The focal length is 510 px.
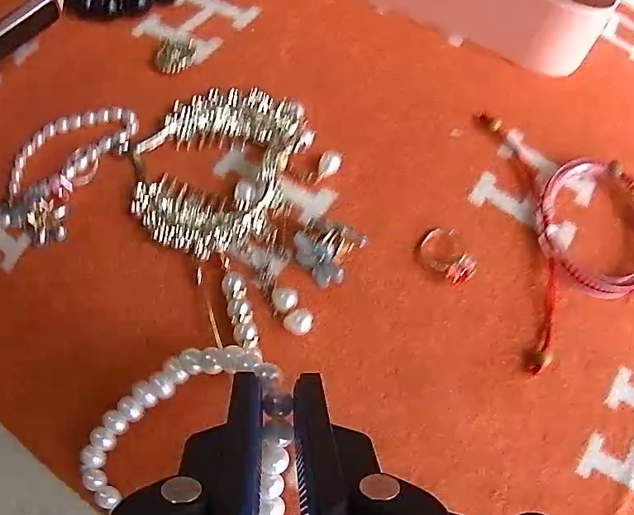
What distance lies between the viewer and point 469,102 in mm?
199

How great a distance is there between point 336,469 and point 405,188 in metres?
0.117

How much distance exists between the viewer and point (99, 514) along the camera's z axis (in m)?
0.133

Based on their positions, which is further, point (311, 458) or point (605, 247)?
point (605, 247)

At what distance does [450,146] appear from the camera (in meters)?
0.189

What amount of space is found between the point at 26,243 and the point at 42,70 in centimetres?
9.2

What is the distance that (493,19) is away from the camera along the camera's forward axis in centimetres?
20.1

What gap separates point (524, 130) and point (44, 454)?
0.716 feet

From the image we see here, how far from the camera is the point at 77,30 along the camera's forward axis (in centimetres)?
21.1

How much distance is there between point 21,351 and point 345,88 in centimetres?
16.0

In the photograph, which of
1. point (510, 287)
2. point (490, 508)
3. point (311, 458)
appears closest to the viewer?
point (311, 458)

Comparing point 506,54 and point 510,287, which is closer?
point 510,287

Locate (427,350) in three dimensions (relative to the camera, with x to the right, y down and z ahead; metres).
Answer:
(0.036, 0.030, 0.158)

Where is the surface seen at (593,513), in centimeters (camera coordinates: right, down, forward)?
(9.6, 8.5, 13.7)

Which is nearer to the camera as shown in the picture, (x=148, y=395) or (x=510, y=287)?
(x=148, y=395)

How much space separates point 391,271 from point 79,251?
109 millimetres

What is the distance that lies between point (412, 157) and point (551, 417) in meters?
0.106

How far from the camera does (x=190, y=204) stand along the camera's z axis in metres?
0.174

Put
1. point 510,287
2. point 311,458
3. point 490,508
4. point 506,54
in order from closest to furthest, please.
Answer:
point 311,458
point 490,508
point 510,287
point 506,54

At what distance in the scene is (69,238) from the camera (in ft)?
0.552

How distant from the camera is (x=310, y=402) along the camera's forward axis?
0.347 ft

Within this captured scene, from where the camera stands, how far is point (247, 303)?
0.161 m

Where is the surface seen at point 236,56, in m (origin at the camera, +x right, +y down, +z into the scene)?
(-0.033, -0.087, 0.204)
